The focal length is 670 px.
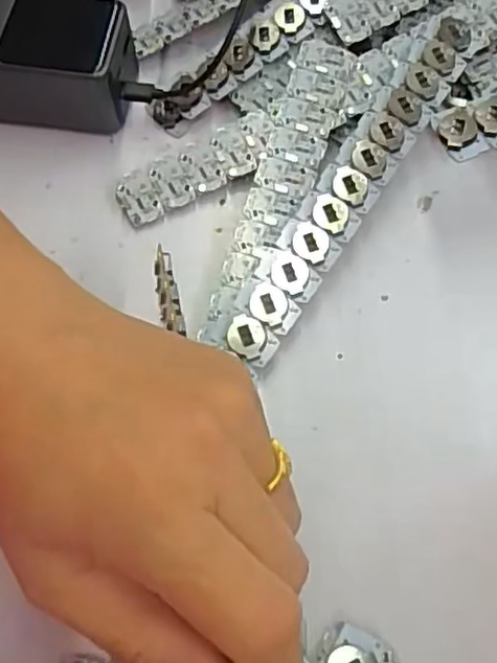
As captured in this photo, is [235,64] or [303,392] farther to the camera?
[235,64]

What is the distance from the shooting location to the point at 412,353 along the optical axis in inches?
12.73

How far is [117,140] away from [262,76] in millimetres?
87

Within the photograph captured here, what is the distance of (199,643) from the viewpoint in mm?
185

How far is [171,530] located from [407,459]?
6.45 inches

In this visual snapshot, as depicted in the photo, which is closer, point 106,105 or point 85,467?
point 85,467

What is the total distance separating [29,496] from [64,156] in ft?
0.733

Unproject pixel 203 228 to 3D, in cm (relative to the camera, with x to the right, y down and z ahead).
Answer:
(-2.3, -5.5, 34.1)

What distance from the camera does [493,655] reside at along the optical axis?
10.94 inches

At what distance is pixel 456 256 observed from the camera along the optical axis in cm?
33.9

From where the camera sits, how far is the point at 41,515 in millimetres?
180

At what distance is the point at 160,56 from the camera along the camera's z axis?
0.374 meters

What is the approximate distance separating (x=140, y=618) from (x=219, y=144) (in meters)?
0.237

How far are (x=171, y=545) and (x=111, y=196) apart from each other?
0.724ft

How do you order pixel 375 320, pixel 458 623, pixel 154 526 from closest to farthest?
pixel 154 526
pixel 458 623
pixel 375 320

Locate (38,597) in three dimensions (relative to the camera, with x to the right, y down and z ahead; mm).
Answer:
(-55, 69, 188)

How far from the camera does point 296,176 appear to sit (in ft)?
1.095

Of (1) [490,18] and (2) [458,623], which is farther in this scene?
(1) [490,18]

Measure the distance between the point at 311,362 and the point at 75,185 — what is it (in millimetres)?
153

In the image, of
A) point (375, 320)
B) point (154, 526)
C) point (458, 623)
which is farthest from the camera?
point (375, 320)

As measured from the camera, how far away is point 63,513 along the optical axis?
0.574 ft

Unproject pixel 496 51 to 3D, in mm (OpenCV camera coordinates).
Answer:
(137, -156, 351)

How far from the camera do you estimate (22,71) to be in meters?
0.318
